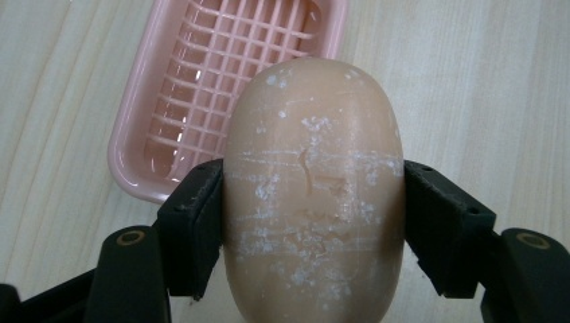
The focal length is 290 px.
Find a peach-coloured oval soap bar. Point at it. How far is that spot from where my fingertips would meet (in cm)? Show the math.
Where the fingertips would meet: pixel (310, 181), depth: about 11.4 cm
Peach-coloured oval soap bar: pixel (313, 162), depth: about 7.5 cm
Ahead = object depth - fingertip depth = 7.5 - 11.4 = -3.9 cm
Right of the fingertips: about -0.2 cm
Down from the fingertips: about -0.7 cm
Distance = sqrt(ahead^2 + right^2 + down^2) = sqrt((-3.9)^2 + (-0.2)^2 + (-0.7)^2) = 4.0 cm
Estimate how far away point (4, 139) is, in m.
0.155
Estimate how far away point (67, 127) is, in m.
0.156
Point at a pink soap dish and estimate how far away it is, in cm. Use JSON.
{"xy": [213, 41], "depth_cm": 15.0}
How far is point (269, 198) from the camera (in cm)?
7.6
